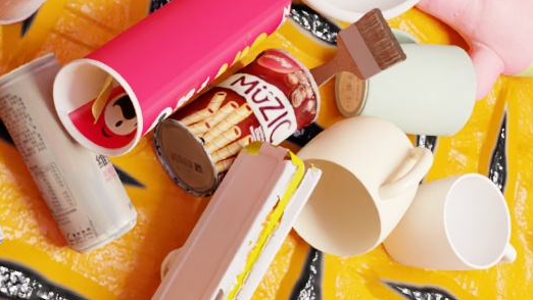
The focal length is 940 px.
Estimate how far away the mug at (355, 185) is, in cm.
77.0
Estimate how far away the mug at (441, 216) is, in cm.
83.4
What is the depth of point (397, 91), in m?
0.801
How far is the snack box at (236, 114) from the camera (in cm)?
73.7
